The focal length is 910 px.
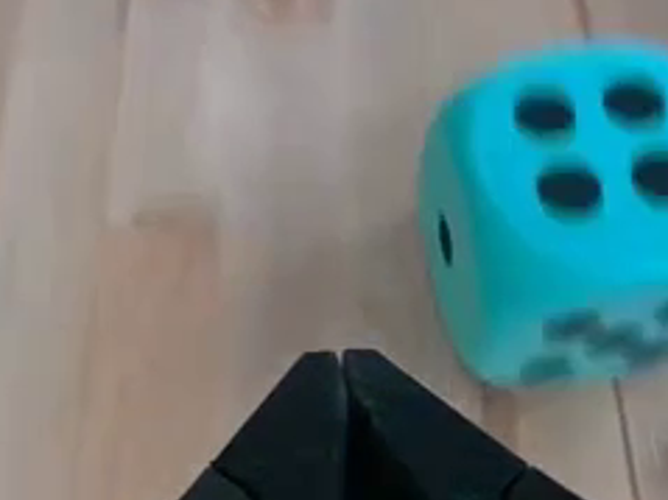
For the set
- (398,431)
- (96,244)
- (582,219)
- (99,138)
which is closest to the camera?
(398,431)

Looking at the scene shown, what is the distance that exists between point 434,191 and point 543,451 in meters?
0.090

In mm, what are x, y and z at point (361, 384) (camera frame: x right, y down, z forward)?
(3, 14, 95)

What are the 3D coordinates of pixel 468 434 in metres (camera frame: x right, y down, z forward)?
(0.012, 0.016, 0.082)

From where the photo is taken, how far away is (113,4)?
0.384 m

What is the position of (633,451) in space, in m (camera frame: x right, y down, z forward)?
(0.094, 0.064, 0.294)

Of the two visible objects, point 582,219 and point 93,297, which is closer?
point 582,219

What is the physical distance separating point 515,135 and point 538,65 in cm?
2.6

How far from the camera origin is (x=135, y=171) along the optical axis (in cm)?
34.3

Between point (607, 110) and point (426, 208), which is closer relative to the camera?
point (607, 110)

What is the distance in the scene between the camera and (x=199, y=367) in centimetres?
30.7

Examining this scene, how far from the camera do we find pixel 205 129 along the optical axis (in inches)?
13.88

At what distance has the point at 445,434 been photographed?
82 mm

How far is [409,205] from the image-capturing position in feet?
1.104

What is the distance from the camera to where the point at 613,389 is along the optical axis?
0.304 m

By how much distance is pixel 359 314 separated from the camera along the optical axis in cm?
31.6

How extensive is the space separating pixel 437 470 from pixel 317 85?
300 mm

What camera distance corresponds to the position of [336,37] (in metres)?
0.374

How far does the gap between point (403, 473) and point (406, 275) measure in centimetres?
24.9

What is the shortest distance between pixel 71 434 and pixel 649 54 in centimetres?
21.5

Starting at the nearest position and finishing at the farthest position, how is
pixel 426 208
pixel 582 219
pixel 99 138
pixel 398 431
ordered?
pixel 398 431
pixel 582 219
pixel 426 208
pixel 99 138

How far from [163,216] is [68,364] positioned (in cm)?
6.5

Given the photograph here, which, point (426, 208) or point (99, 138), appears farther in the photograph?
point (99, 138)
